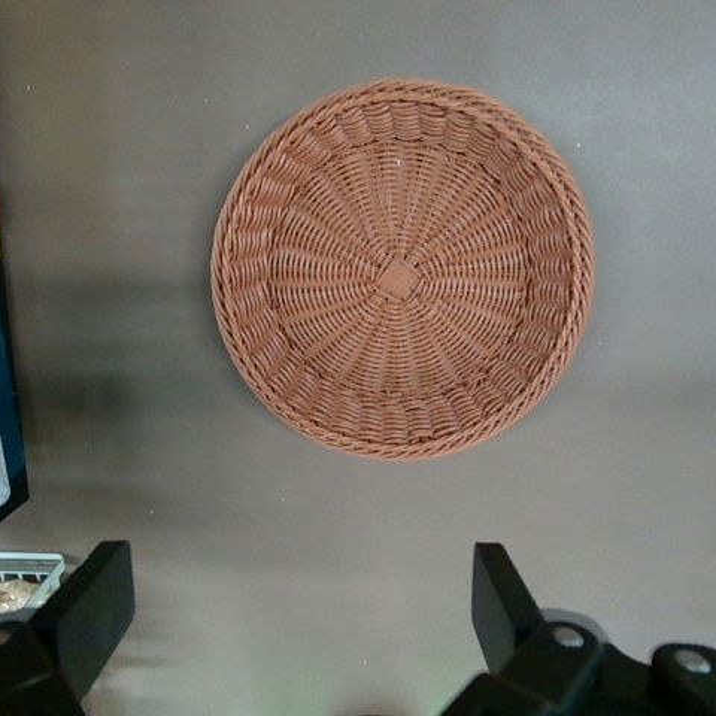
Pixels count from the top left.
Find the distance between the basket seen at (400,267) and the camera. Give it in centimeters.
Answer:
Approx. 48.6 cm
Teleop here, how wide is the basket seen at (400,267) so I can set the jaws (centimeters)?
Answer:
Approx. 29.3 cm
